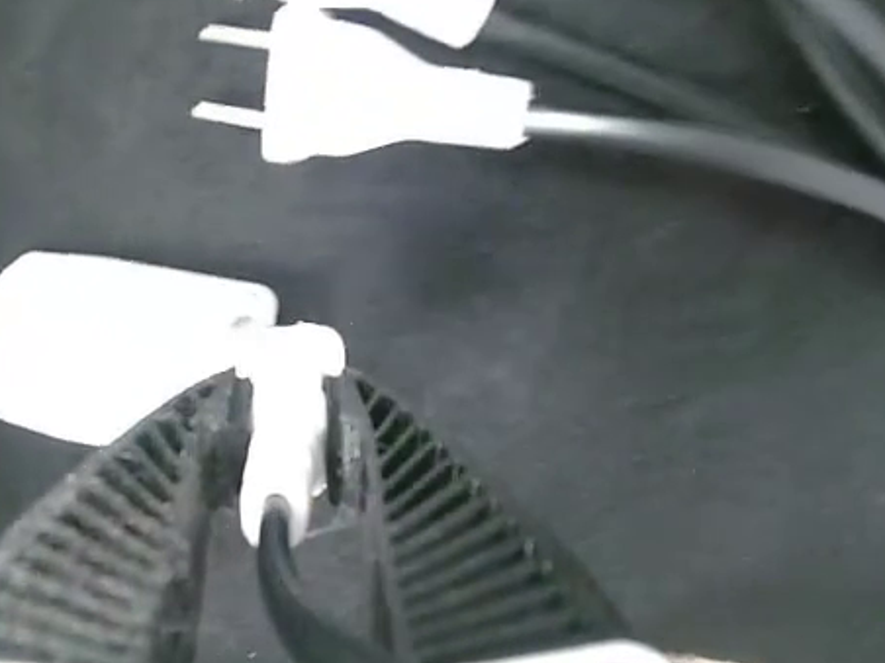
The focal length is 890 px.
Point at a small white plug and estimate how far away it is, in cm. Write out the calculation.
Pixel: (347, 92)
Opposite edges: (362, 28), (362, 151)
Apparent span = 151 − 28 = 123 px
Actual span ≈ 1.9 cm
Distance = focal length × actual span / apparent span = 890 × 1.9 / 123 = 13.7 cm
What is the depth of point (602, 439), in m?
0.176
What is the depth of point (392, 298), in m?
0.165
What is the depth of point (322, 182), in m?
0.156
